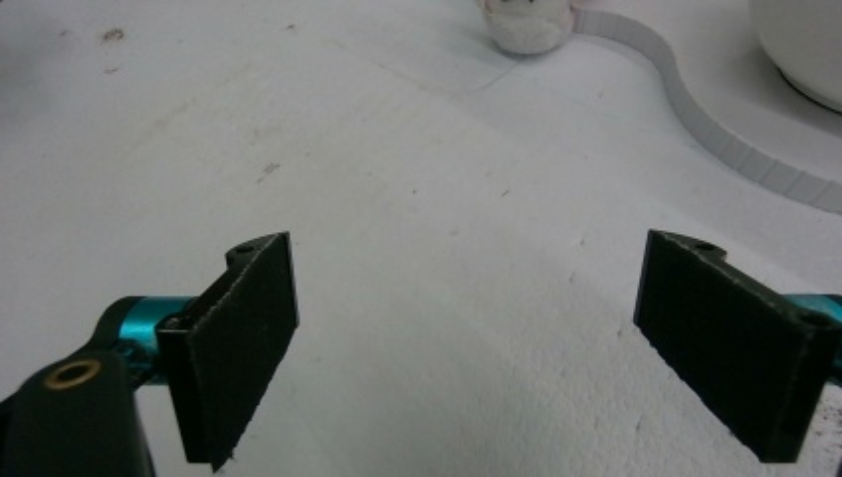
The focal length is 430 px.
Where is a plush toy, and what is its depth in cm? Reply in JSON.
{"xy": [531, 24], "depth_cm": 23.9}
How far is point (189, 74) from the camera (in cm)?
29.8
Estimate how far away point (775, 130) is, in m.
0.193
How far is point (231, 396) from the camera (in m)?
0.073
